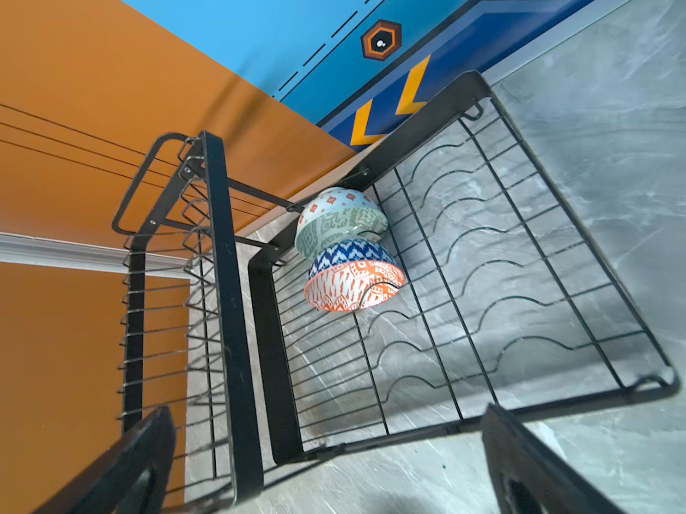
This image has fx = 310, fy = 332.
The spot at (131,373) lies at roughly 32.0 centimetres from the camera.
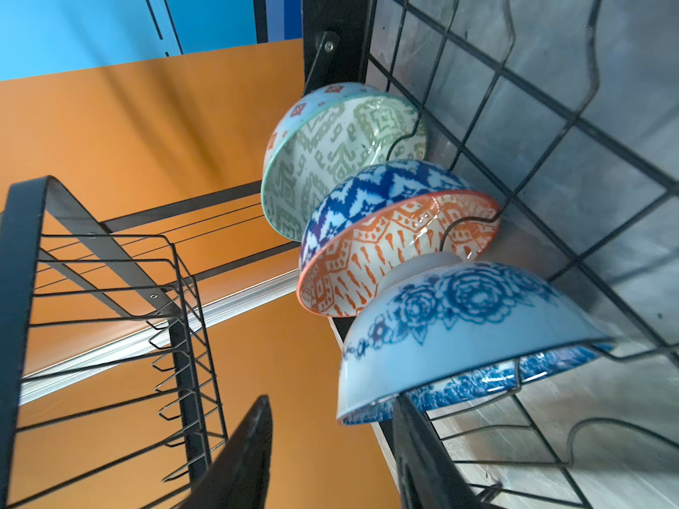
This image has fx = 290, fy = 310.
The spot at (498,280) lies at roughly 10.3 centimetres from the camera.
